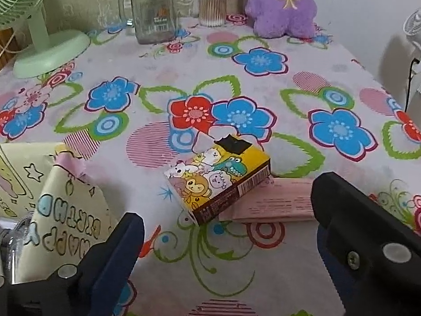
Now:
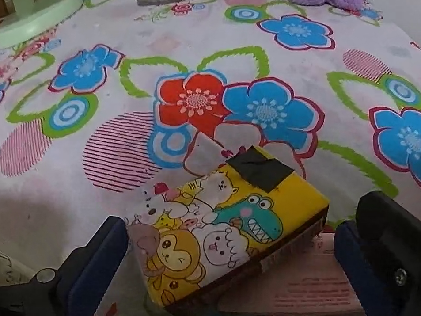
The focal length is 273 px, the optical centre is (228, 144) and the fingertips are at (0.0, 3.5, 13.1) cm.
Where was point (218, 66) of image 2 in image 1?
[207, 90]
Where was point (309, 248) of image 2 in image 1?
[264, 183]
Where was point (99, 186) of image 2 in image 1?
[141, 165]
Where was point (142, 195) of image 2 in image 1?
[170, 167]
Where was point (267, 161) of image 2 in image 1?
[238, 141]
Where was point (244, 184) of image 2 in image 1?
[226, 152]
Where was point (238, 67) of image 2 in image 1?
[220, 90]
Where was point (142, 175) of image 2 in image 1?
[168, 157]
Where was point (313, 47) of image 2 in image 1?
[271, 73]
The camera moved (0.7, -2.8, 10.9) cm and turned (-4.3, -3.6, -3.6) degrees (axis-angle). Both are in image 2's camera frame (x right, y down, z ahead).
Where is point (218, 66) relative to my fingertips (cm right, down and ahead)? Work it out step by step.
In image 1: (207, 90)
Lens distortion: too large to triangulate
Depth by eye: about 21.8 cm
Right of the camera: about -0.8 cm
Down from the camera: about -6.5 cm
Offset = (right, down, depth) - fingertips = (-0.8, -6.5, 21.8) - (0.0, 3.5, 13.1) = (-0.8, -10.0, 8.7) cm
Between the fingers? no
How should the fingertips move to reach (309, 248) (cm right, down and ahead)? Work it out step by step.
In image 1: (264, 183)
Lens distortion: too large to triangulate
Depth by eye: about 11.1 cm
Right of the camera: about 3.5 cm
Down from the camera: about 4.6 cm
Offset = (right, down, depth) - fingertips = (3.5, 4.6, 11.1) - (0.0, 3.5, 13.1) = (3.5, 1.1, -2.0) cm
Between the fingers? maybe
